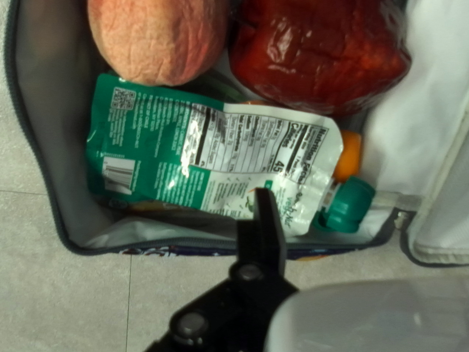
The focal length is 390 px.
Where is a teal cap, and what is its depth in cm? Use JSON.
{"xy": [338, 219], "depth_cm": 20.6}
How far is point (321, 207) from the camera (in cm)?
21.9
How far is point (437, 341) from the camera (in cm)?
6.9
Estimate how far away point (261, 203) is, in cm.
13.6
